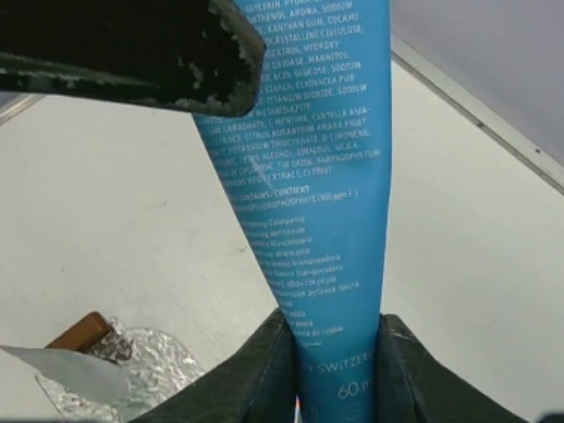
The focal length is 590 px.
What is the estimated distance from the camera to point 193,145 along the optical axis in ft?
2.127

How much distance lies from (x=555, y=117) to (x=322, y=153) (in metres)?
0.581

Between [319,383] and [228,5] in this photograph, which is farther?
[319,383]

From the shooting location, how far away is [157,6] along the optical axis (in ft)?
0.270

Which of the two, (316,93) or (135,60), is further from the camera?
(316,93)

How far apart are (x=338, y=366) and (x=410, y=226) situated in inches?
19.04

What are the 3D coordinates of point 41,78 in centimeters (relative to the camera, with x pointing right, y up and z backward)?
(-3.3, 1.8, -8.6)

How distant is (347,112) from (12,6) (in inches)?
2.22

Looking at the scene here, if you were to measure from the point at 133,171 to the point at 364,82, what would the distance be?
1.812 feet

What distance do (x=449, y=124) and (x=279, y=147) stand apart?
0.572 m

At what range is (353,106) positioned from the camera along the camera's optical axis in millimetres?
112

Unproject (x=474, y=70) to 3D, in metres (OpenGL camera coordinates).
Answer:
(0.222, 0.161, -0.667)

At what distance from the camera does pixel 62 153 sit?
2.139ft

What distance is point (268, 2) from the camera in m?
0.109

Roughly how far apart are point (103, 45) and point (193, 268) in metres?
0.507

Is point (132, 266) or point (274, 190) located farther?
point (132, 266)

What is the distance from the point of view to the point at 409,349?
4.34 inches

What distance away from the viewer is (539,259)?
56.9 cm

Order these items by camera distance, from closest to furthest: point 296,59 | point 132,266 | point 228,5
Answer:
point 228,5 → point 296,59 → point 132,266

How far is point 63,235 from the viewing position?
0.607m

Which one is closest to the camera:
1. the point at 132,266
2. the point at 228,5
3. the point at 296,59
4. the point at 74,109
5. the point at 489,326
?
the point at 228,5

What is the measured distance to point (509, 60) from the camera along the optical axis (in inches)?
24.22

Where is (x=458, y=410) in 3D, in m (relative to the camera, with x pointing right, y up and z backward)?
(0.025, -0.028, -0.080)
